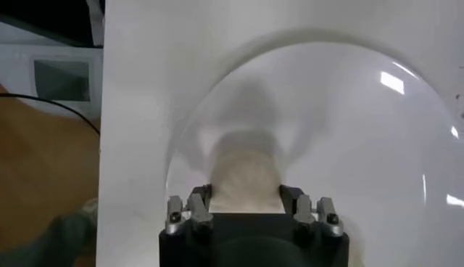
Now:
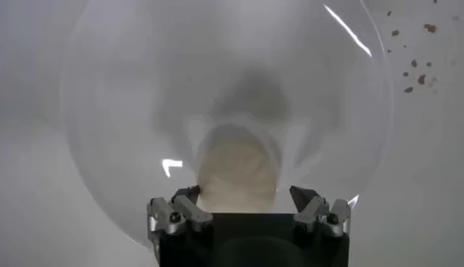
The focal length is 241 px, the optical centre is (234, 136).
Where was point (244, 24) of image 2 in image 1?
[324, 118]
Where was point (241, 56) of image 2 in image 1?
[321, 147]
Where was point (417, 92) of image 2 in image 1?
out of view
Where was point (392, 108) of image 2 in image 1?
out of view
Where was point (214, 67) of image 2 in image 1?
[297, 158]
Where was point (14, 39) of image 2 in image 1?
[116, 143]
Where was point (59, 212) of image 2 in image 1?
out of view
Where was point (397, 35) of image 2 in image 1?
out of view
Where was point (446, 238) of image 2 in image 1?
out of view
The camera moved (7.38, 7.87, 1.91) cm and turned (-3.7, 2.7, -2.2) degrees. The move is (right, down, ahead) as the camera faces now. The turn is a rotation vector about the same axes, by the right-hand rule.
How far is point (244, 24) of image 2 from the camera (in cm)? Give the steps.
In image 1: (324, 118)
Lens distortion: small
Corrected for the turn = (324, 118) rotated by (3.7, -2.7, 2.2) degrees = (313, 106)
Parallax in y = 106 − 24 = 82 px
Pixels from centre = 106 − 136 = -30 px
Depth = (focal length × move down − pixels from centre × move ahead) / parallax = (241 × 7.87 − (-30) × 1.91) / 82 = (1896.67 − (-57.3)) / 82 = 1953.97 / 82 = 23.8 cm
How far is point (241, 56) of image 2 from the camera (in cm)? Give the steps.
In image 1: (321, 147)
Lens distortion: small
Corrected for the turn = (321, 147) rotated by (3.7, -2.7, 2.2) degrees = (308, 134)
Parallax in y = 134 − 56 = 78 px
Pixels from centre = 134 − 136 = -2 px
Depth = (focal length × move down − pixels from centre × move ahead) / parallax = (241 × 7.87 − (-2) × 1.91) / 78 = (1896.67 − (-3.82)) / 78 = 1900.49 / 78 = 24.4 cm
